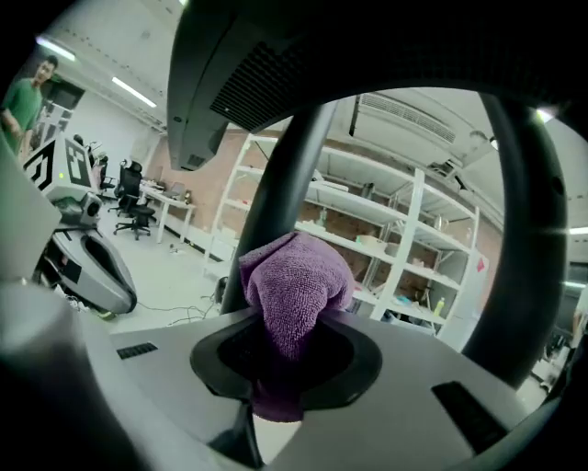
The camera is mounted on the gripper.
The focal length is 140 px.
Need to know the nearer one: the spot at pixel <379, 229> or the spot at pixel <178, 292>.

Between the spot at pixel <178, 292> and the spot at pixel <379, 229>, the nearer to the camera turns out to be the spot at pixel <178, 292>.

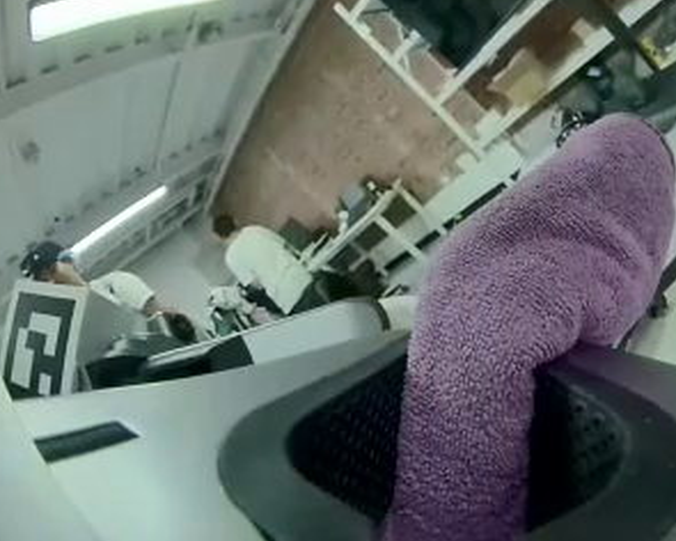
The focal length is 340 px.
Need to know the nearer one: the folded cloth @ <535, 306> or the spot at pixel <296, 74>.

Between the spot at pixel <296, 74> and the folded cloth @ <535, 306>, the nearer to the camera turns out to be the folded cloth @ <535, 306>.

